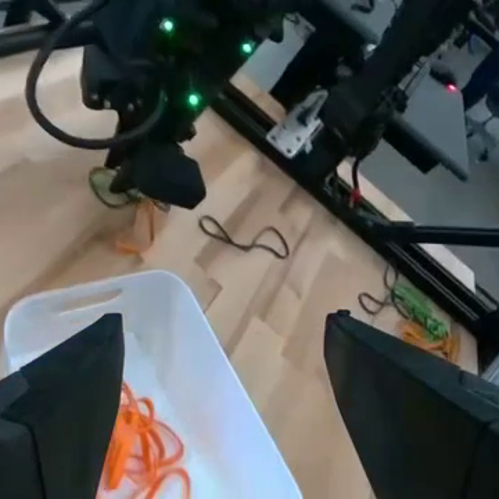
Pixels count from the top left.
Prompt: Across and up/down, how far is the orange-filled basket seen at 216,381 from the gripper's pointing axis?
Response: right by 0.012 m, down by 0.141 m

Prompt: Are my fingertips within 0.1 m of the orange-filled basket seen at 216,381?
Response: no

